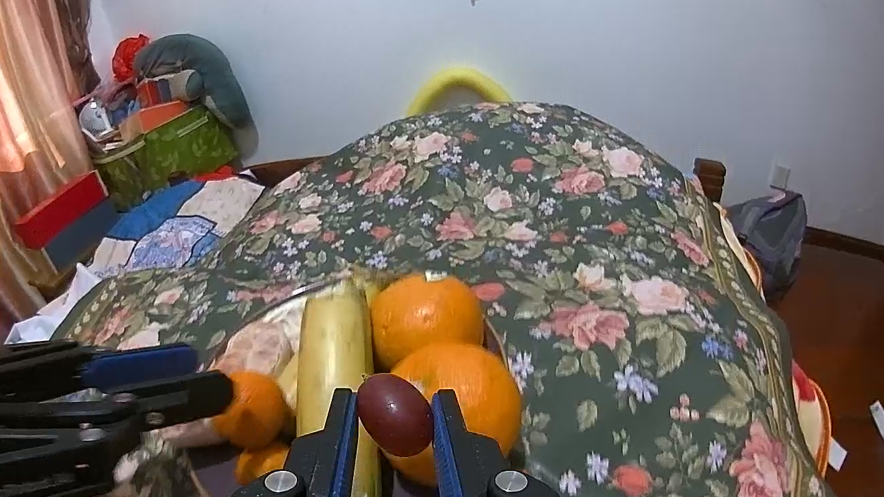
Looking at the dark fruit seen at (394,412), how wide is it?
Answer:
0.8 inches
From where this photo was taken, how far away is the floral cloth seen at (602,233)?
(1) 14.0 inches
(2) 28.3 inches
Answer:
(1) 14.0 inches
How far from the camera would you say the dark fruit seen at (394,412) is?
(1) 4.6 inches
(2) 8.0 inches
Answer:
(1) 4.6 inches
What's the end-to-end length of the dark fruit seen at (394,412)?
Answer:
1.1 inches
